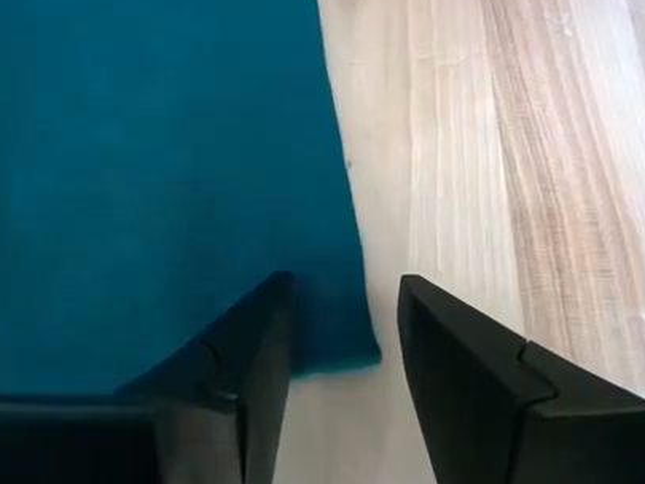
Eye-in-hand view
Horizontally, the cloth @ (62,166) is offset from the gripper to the left.
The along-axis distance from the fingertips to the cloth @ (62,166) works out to 0.7 inches.
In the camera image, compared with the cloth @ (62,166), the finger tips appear lower.
